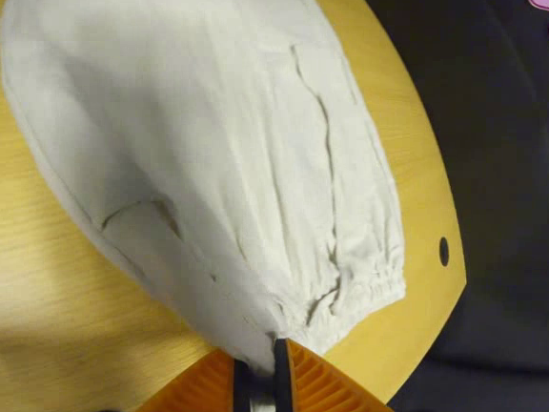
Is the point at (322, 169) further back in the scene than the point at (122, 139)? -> Yes
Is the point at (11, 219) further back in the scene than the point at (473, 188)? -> No
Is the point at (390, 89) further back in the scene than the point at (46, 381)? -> Yes
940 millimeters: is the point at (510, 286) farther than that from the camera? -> No
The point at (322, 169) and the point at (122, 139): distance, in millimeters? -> In the real scene, the point at (322, 169) and the point at (122, 139) are separated by 156 millimeters, point to point.
